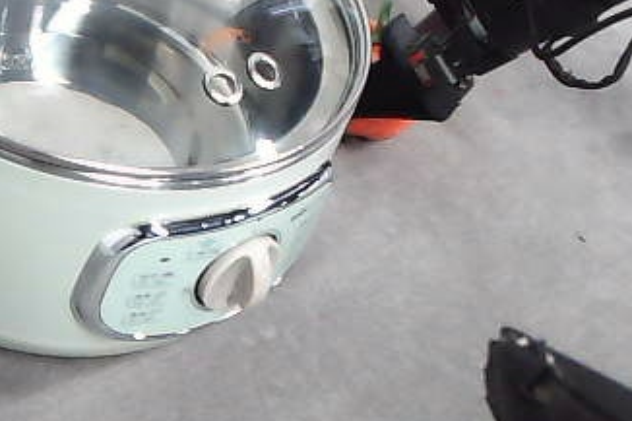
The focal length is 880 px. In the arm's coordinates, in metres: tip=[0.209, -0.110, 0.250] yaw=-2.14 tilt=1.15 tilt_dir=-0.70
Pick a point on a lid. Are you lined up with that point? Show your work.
Lid: at (179, 47)
Where the gripper would land if lowered vertically: below the image
Offset right in the image ≈ 0.038 m
Offset up in the image ≈ 0.306 m
Image right, in the arm's axes = (cos(yaw), sin(yaw)) = (cos(-2.14), sin(-2.14)) = (-0.539, -0.842)
Image up, in the arm's axes = (-sin(yaw), cos(yaw)) = (0.842, -0.539)
Move = offset right · image right + offset up · image up = 0.038 · (-0.539, -0.842) + 0.306 · (0.842, -0.539) = (0.237, -0.197) m
Target = tip + move = (0.209, -0.110) + (0.237, -0.197) = (0.446, -0.307) m
Length of the move = √(0.237² + (-0.197)²) = 0.308 m
Lined up (within 0.02 m)? 0.308 ≥ 0.02, so no
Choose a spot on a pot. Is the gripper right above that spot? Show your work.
Pot: at (80, 61)
Where the gripper would land if lowered vertically: below the image
Offset right in the image ≈ -0.011 m
Offset up in the image ≈ 0.322 m
Image right, in the arm's axes = (cos(yaw), sin(yaw)) = (cos(-2.14), sin(-2.14)) = (-0.539, -0.842)
Image up, in the arm's axes = (-sin(yaw), cos(yaw)) = (0.842, -0.539)
Move = offset right · image right + offset up · image up = -0.011 · (-0.539, -0.842) + 0.322 · (0.842, -0.539) = (0.277, -0.164) m
Target = tip + move = (0.209, -0.110) + (0.277, -0.164) = (0.486, -0.274) m
Length of the move = √(0.277² + (-0.164)²) = 0.322 m
Lined up (within 0.02 m)? 0.322 ≥ 0.02, so no
